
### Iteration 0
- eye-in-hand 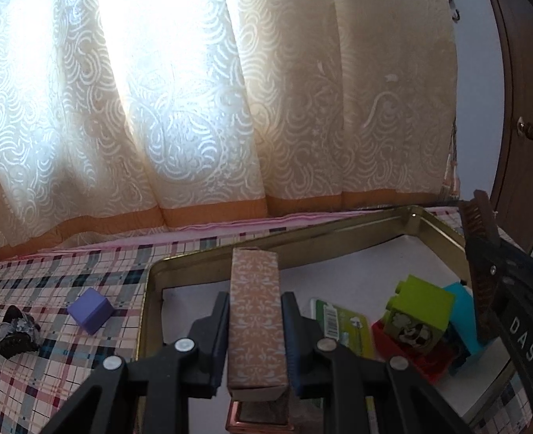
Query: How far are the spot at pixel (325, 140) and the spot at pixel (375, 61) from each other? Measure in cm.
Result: 12.5 centimetres.
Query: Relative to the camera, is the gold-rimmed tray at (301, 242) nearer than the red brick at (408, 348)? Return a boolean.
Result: False
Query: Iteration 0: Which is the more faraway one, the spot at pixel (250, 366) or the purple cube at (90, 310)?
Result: The purple cube at (90, 310).
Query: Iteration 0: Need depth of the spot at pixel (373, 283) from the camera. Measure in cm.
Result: 20.4 centimetres.

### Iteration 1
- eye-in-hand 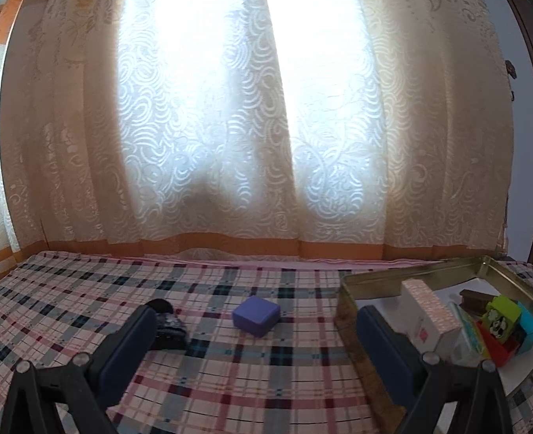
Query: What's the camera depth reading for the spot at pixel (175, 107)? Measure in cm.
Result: 34.2 centimetres.
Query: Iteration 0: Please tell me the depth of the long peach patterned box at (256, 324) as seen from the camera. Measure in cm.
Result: 10.0 centimetres.
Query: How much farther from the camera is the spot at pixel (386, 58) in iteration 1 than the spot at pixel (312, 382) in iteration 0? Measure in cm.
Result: 23.1 centimetres.
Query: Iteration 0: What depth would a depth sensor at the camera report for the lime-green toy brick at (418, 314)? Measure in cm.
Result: 11.1 centimetres.
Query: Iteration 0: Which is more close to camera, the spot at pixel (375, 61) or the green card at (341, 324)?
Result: The green card at (341, 324).
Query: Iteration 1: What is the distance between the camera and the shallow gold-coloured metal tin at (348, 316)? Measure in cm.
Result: 20.1 centimetres.
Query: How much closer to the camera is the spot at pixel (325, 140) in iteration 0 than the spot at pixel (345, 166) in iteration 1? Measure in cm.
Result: 4.3 centimetres.
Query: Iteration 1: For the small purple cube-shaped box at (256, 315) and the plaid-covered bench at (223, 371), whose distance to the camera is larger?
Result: The small purple cube-shaped box.
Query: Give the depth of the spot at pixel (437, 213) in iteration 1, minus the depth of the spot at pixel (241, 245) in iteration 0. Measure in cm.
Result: 13.8 centimetres.
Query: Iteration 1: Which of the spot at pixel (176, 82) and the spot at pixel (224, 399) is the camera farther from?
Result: The spot at pixel (176, 82).
